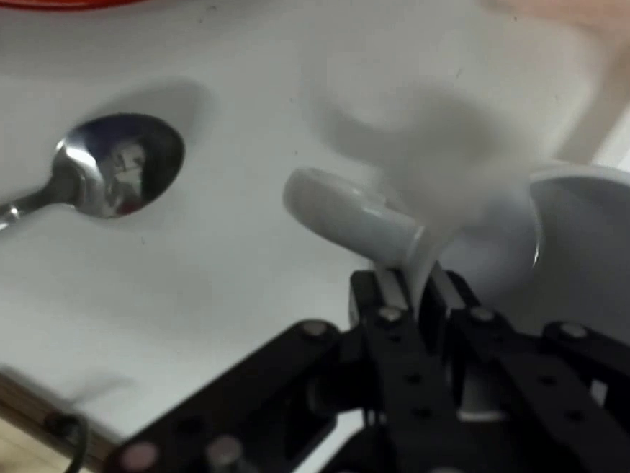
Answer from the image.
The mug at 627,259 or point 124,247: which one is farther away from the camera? I think point 124,247.
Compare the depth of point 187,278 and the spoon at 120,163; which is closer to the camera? Closer: the spoon at 120,163
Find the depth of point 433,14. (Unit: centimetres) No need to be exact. 24cm or so.
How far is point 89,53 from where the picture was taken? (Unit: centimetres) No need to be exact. About 21cm.
